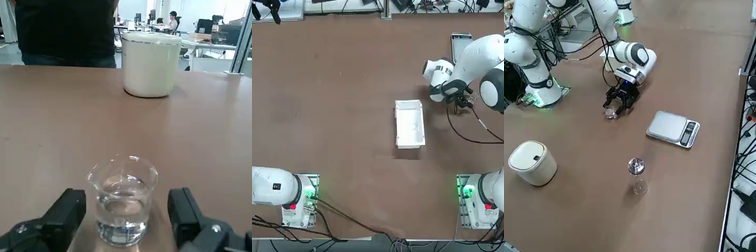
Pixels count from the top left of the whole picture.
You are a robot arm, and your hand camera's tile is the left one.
* **the spot at <196, 164> camera range:** 262 mm
* **the measuring cup at <123, 201> distance from viewpoint:** 145 mm
* **farther item, the spot at <150, 177> vs the spot at <165, 71>:** the spot at <165, 71>
* **depth to the spot at <0, 214>:** 188 mm
* **the spot at <150, 212> depth:** 192 mm
* **more remote of the spot at <153, 18> and the spot at <101, 112>:** the spot at <153, 18>
* **Euclidean the measuring cup at <123, 201>–the spot at <150, 177>:** 32 mm
